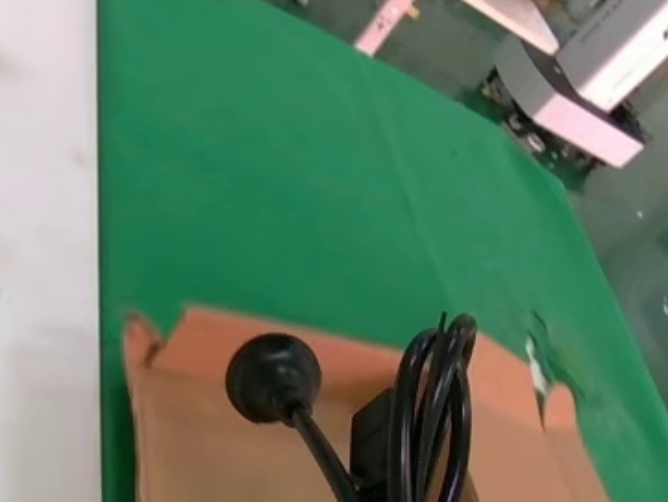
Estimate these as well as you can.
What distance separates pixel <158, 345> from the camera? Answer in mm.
Depth: 373 millimeters.
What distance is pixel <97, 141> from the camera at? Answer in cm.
Depth: 49.6 centimeters.
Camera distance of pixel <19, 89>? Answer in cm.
Approximately 48.3 centimeters.
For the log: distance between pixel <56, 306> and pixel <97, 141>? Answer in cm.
My estimate is 14.6 centimeters.
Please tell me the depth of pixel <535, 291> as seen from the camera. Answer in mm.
The depth is 727 millimeters.
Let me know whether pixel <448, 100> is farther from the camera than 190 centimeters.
no
